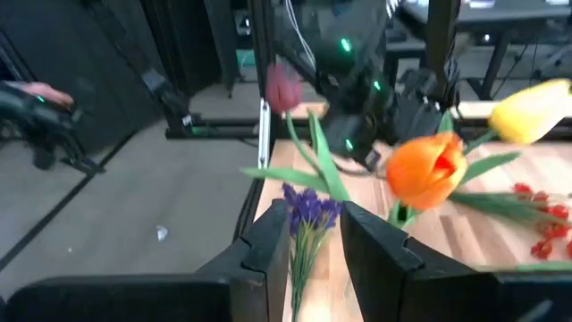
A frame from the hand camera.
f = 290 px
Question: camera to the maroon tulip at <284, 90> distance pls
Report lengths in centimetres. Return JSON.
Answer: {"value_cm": 25.8}

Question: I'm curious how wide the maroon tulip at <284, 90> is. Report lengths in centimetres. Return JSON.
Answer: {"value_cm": 3.3}

